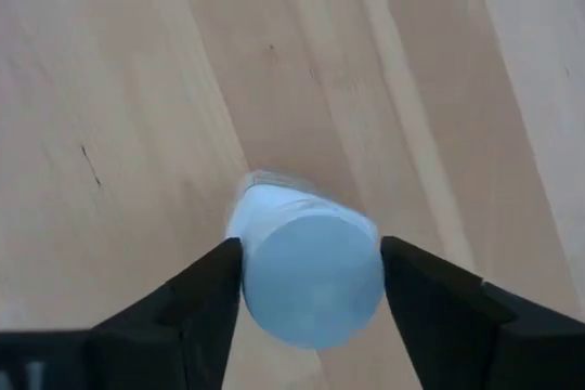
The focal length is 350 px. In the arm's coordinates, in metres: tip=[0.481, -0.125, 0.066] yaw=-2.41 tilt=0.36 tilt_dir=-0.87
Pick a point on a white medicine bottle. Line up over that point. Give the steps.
White medicine bottle: at (309, 276)
Spot straight below the gripper: (313, 252)
Error right in the image ≈ -0.003 m
Error up in the image ≈ -0.003 m
Image right, in the arm's axes = (cos(yaw), sin(yaw)) = (cos(-2.41), sin(-2.41)) = (-0.744, -0.668)
Image up, in the arm's axes = (-sin(yaw), cos(yaw)) = (0.668, -0.744)
Move = error right × image right + error up × image up = -0.003 × (-0.744, -0.668) + (-0.003) × (0.668, -0.744) = (0.000, 0.004) m
Target = tip + move = (0.481, -0.125) + (0.000, 0.004) = (0.481, -0.121) m
Length of the move = √(0.000² + 0.004²) = 0.004 m
Lined up before the move (within 0.02 m)? 0.004 < 0.02, so yes
